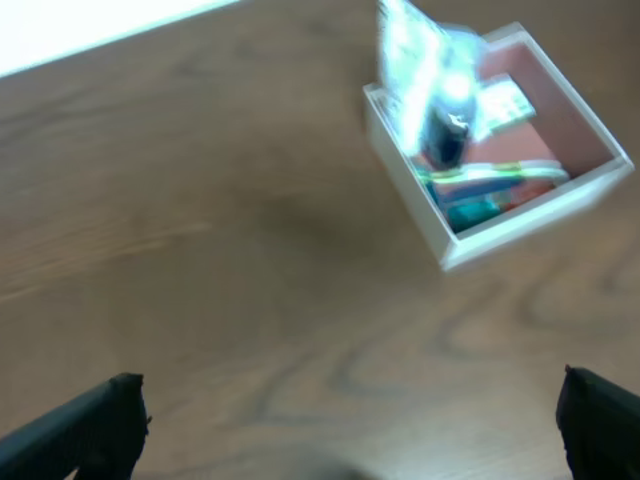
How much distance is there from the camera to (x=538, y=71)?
0.460 meters

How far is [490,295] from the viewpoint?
0.455 meters

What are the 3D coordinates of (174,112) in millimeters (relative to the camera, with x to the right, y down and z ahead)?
(-198, -173, 598)

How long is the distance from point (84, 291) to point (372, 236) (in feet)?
1.135

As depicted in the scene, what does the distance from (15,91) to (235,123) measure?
13.61 inches

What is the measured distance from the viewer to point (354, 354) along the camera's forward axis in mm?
455

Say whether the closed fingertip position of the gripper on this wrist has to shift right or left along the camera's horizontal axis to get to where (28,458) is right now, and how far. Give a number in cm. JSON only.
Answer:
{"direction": "left", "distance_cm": 4.6}

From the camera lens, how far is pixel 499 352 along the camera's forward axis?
0.435 meters

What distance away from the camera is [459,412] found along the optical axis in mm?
421

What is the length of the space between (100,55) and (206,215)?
32.6cm

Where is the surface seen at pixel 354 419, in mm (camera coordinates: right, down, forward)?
(35, 180, 433)

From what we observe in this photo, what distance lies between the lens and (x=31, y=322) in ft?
1.706

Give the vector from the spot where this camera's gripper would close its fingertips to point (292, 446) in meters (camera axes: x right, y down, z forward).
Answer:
(-0.031, 0.172, 0.337)

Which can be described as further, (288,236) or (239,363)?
(288,236)

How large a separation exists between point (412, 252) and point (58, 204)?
45.4 centimetres

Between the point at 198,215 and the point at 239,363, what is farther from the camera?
the point at 198,215

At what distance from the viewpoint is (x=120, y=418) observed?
0.088 m

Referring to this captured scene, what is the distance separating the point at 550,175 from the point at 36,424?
53.0 centimetres

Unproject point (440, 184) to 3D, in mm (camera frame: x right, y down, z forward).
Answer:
(141, -65, 500)

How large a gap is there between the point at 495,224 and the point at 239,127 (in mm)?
352

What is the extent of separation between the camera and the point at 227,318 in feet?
1.600

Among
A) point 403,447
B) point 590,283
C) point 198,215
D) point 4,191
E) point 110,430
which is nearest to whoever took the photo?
point 110,430

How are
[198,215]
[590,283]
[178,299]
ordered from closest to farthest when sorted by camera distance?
[590,283] < [178,299] < [198,215]

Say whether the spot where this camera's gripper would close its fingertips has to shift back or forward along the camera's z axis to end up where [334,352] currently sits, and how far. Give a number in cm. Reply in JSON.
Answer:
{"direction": "forward", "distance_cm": 36.3}

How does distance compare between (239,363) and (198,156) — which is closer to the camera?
(239,363)

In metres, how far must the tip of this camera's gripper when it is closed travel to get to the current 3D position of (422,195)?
0.345

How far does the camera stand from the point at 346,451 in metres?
0.424
